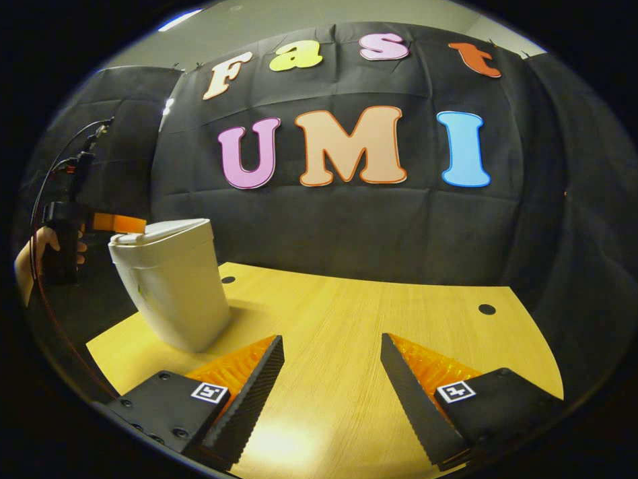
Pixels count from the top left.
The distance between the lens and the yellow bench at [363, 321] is 485 millimeters.
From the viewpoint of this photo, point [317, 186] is 695 millimeters away.
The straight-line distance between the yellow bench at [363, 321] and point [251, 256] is 559 millimeters.
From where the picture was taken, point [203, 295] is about 411 millimeters away.
